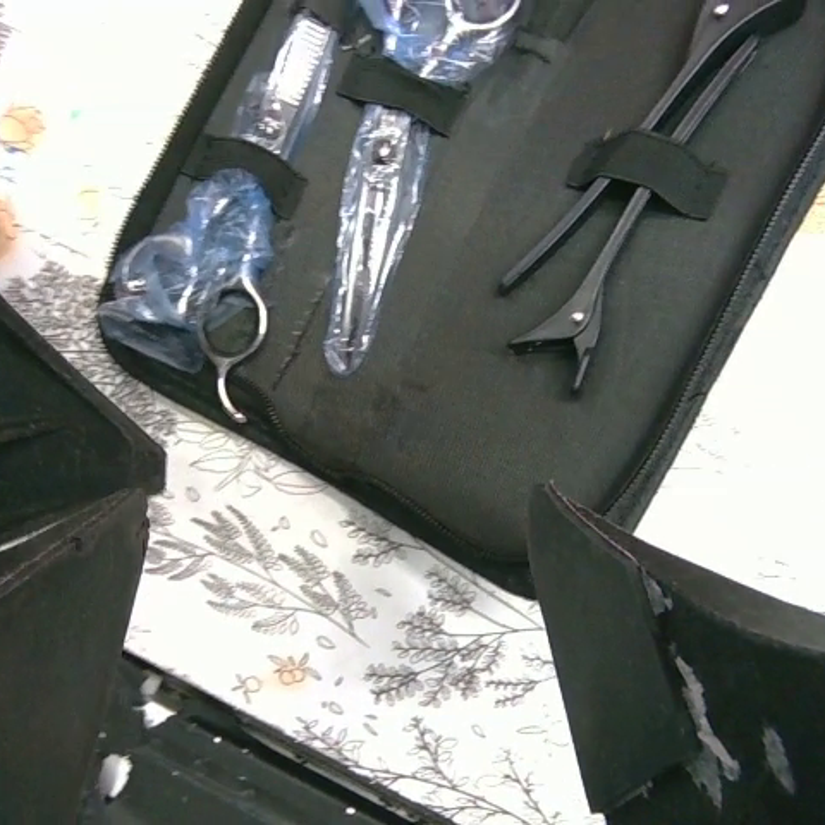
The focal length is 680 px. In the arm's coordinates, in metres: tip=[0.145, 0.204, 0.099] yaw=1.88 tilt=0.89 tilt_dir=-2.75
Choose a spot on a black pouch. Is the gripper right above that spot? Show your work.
Black pouch: at (442, 433)
Going straight down, the gripper lands at: (365, 481)
Gap right in the picture ≈ 0.025 m
Gap up in the picture ≈ 0.015 m
Picture right, in the arm's axes = (cos(yaw), sin(yaw)) = (cos(1.88), sin(1.88)) = (-0.304, 0.953)
Picture up, in the arm's axes = (-sin(yaw), cos(yaw)) = (-0.953, -0.304)
Move = gap right × picture right + gap up × picture up = 0.025 × (-0.304, 0.953) + 0.015 × (-0.953, -0.304) = (-0.022, 0.019) m
Goal = tip + move = (0.145, 0.204) + (-0.022, 0.019) = (0.123, 0.223) m
Distance to move = √((-0.022)² + 0.019²) = 0.029 m
Lined up (within 0.02 m)? 0.029 ≥ 0.02, so no
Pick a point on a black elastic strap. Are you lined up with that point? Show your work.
Black elastic strap: at (645, 158)
Going straight down, the gripper lands at: (365, 481)
Gap right in the picture ≈ 0.084 m
Gap up in the picture ≈ 0.095 m
Picture right, in the arm's axes = (cos(yaw), sin(yaw)) = (cos(1.88), sin(1.88)) = (-0.304, 0.953)
Picture up, in the arm's axes = (-sin(yaw), cos(yaw)) = (-0.953, -0.304)
Move = gap right × picture right + gap up × picture up = 0.084 × (-0.304, 0.953) + 0.095 × (-0.953, -0.304) = (-0.116, 0.051) m
Goal = tip + move = (0.145, 0.204) + (-0.116, 0.051) = (0.029, 0.255) m
Distance to move = √((-0.116)² + 0.051²) = 0.127 m
Lined up (within 0.02 m)? 0.127 ≥ 0.02, so no
